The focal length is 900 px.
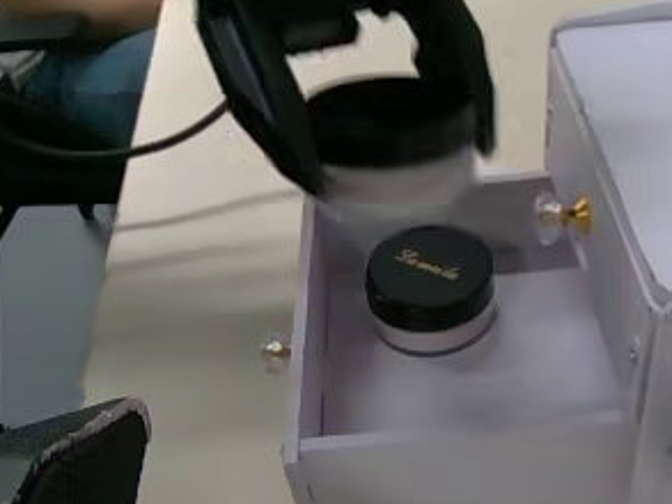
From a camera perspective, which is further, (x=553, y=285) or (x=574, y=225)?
(x=553, y=285)

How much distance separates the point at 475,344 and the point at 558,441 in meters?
0.09

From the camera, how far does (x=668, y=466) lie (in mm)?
258

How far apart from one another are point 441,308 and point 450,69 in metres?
0.10

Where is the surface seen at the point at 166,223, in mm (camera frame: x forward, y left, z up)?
(487, 89, 15)

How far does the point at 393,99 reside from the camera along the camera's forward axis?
0.976 feet

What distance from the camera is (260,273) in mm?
444

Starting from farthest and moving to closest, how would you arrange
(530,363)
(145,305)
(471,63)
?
(145,305)
(530,363)
(471,63)

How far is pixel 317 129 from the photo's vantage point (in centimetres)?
27.9

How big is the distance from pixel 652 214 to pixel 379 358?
0.481ft

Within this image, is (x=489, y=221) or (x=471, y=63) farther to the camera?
(x=489, y=221)

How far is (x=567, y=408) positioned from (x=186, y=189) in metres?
0.26

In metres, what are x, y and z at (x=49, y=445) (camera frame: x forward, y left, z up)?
(0.078, 0.025, -0.017)

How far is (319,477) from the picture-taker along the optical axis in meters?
0.29

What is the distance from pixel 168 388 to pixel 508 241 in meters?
0.16

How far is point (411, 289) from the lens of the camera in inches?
14.05

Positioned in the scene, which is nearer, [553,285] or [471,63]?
[471,63]

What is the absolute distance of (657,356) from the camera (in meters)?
0.24

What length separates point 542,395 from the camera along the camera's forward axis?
34.2 centimetres

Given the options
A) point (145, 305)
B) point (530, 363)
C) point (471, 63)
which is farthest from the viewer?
point (145, 305)

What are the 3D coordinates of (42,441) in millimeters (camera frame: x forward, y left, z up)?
(79, 26, -17)

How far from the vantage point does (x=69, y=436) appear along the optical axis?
0.270 feet

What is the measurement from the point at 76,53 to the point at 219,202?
2.309ft
